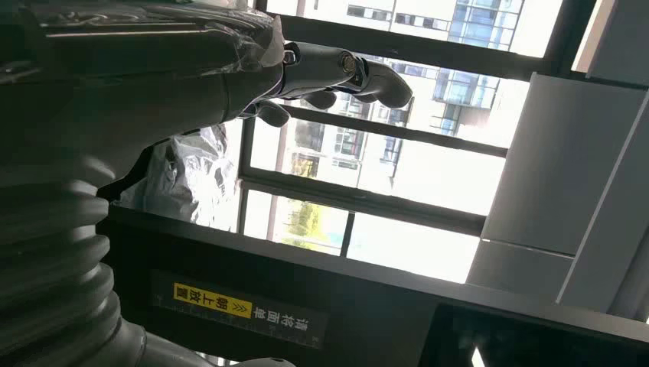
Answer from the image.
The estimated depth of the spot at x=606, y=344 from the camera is 28.4 centimetres.
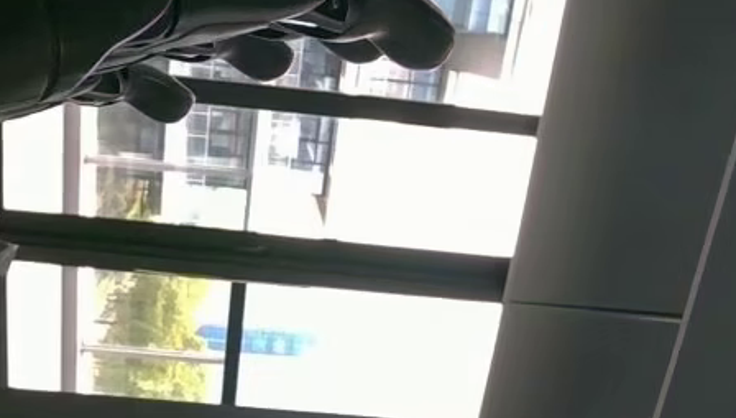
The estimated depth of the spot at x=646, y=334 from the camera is 230.6 centimetres.
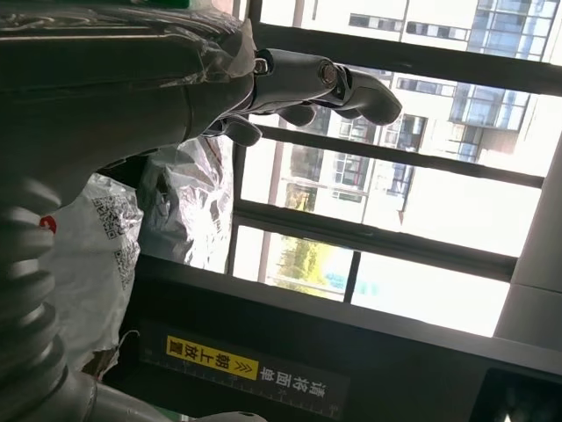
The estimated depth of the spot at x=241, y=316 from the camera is 31.8 centimetres.
